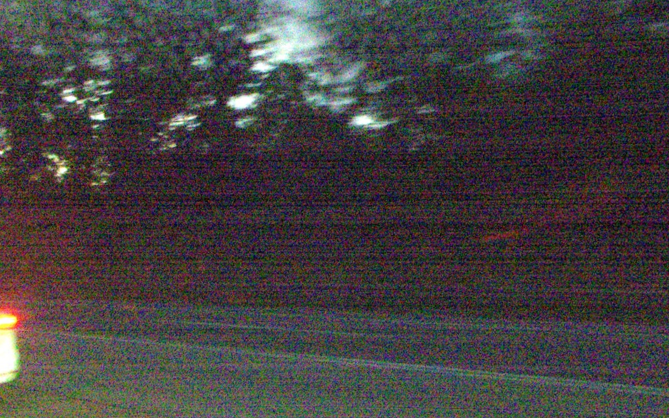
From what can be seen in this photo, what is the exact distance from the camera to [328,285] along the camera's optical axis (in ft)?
70.1

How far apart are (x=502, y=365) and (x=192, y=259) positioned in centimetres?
2342

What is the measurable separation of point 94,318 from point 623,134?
22.9 meters

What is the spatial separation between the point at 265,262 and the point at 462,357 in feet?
61.4

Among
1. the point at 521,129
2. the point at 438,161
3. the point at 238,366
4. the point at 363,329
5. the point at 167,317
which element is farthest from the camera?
the point at 438,161

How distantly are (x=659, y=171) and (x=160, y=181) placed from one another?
96.9ft

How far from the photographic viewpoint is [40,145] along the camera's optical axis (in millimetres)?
47229

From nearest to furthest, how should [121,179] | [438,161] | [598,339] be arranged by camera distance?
[598,339], [438,161], [121,179]

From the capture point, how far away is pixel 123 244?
3388 cm

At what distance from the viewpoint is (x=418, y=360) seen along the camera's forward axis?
9060 mm

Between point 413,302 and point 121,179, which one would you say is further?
point 121,179

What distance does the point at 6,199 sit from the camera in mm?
53631

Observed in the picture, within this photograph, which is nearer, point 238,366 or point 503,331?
point 238,366

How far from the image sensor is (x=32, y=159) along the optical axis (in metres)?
47.3

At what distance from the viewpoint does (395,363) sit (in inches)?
345

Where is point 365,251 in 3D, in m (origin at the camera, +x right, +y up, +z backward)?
(1.35, -1.84, -25.85)

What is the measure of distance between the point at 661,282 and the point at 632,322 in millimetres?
4662

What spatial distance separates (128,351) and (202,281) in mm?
14798

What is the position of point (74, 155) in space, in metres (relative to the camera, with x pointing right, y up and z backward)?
(-20.68, 4.10, -44.18)

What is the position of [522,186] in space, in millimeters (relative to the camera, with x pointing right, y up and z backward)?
(8788, 985, -28043)

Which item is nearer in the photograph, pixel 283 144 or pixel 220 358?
pixel 220 358

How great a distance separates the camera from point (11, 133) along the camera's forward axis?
4189 centimetres

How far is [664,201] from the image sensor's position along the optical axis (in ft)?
71.3
